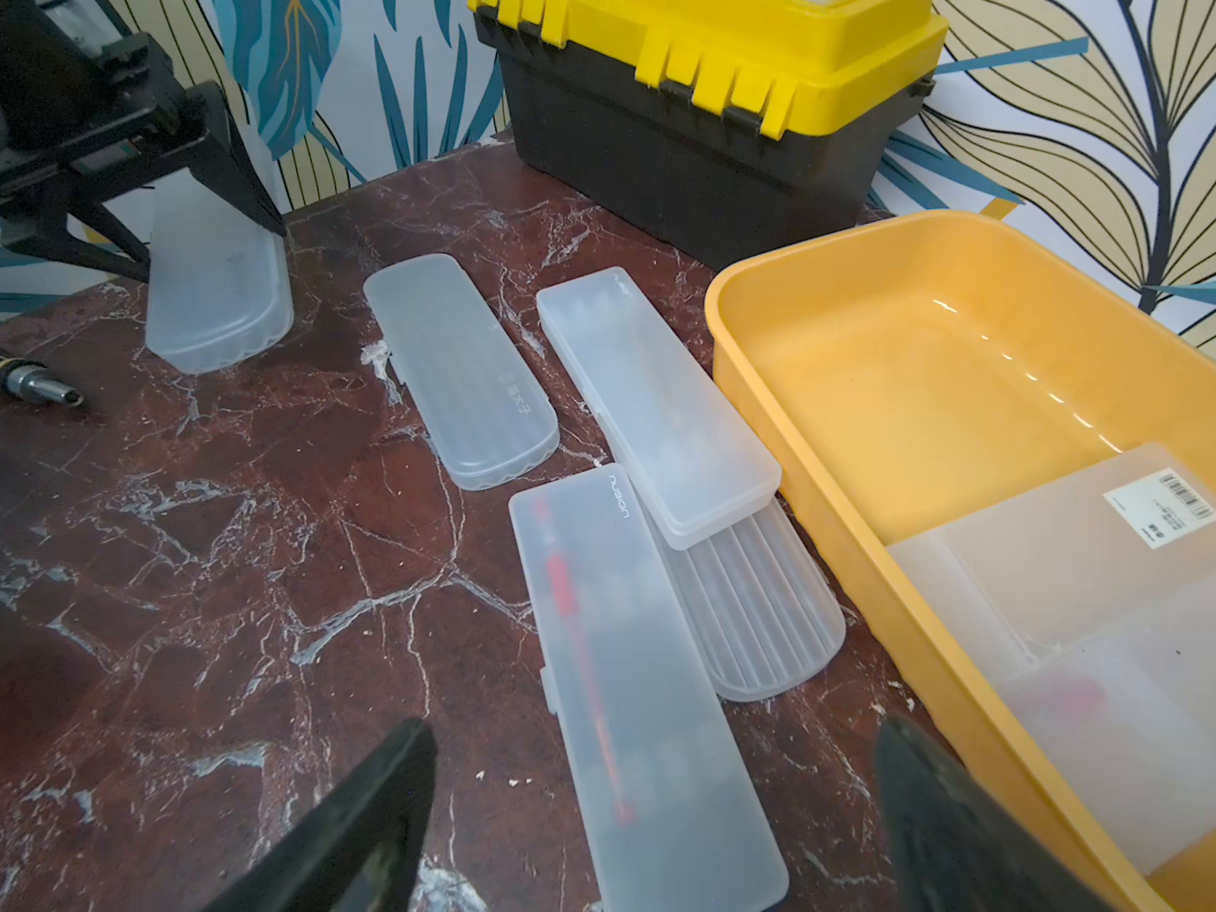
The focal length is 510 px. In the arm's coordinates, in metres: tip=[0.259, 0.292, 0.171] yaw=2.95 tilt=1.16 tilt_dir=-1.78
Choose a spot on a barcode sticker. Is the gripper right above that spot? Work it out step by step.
Barcode sticker: at (1162, 508)
Going straight down, the gripper lands at: (635, 831)
Gap right in the image ≈ 0.282 m
Gap up in the image ≈ 0.136 m
Image right, in the arm's axes = (cos(yaw), sin(yaw)) = (cos(2.95), sin(2.95)) = (-0.982, 0.190)
Image up, in the arm's axes = (-sin(yaw), cos(yaw)) = (-0.190, -0.982)
Move = gap right × image right + gap up × image up = 0.282 × (-0.982, 0.190) + 0.136 × (-0.190, -0.982) = (-0.303, -0.080) m
New position = tip + move = (0.259, 0.292) + (-0.303, -0.080) = (-0.044, 0.212) m
Length of the move = √((-0.303)² + (-0.080)²) = 0.313 m
Lined up (within 0.02 m)? 0.313 ≥ 0.02, so no
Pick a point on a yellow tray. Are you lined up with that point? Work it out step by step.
Yellow tray: at (904, 334)
Going straight down, the gripper lands at: (635, 831)
Gap right in the image ≈ 0.198 m
Gap up in the image ≈ 0.296 m
Image right, in the arm's axes = (cos(yaw), sin(yaw)) = (cos(2.95), sin(2.95)) = (-0.982, 0.190)
Image up, in the arm's axes = (-sin(yaw), cos(yaw)) = (-0.190, -0.982)
Move = gap right × image right + gap up × image up = 0.198 × (-0.982, 0.190) + 0.296 × (-0.190, -0.982) = (-0.251, -0.253) m
New position = tip + move = (0.259, 0.292) + (-0.251, -0.253) = (0.008, 0.039) m
Length of the move = √((-0.251)² + (-0.253)²) = 0.356 m
Lined up (within 0.02 m)? 0.356 ≥ 0.02, so no
